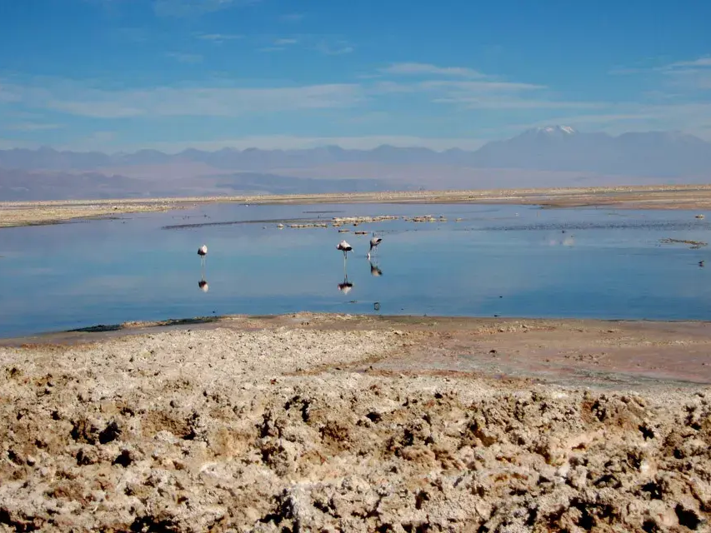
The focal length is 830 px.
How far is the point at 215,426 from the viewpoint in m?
7.31

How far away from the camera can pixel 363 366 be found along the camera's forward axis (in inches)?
497

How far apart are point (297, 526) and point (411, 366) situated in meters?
6.85

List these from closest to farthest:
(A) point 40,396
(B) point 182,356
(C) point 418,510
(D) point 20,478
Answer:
(C) point 418,510 < (D) point 20,478 < (A) point 40,396 < (B) point 182,356

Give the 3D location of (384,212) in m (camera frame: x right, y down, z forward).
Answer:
(2.45, -4.51, 70.10)

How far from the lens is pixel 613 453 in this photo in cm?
658

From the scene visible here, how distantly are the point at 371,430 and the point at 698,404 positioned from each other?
3125mm

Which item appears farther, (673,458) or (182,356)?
(182,356)

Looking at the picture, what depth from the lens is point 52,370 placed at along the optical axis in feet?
32.5

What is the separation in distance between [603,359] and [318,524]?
8.19m

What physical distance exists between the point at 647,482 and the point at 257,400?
3641 millimetres

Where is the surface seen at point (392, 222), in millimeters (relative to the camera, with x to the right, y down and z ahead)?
(2382, -2844, 54287)

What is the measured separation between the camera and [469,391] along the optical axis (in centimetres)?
875

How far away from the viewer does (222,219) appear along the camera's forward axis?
6537cm

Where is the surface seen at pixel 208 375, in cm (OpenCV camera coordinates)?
(-177, 131, 1004)

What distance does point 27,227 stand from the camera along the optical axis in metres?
57.4

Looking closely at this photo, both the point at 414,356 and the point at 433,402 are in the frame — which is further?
the point at 414,356

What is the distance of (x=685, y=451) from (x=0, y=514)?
5352 mm

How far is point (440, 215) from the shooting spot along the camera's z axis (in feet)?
207

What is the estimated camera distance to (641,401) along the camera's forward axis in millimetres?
7794

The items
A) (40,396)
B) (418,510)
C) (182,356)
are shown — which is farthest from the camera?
(182,356)

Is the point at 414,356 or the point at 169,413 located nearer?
the point at 169,413

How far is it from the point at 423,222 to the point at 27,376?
45.1m
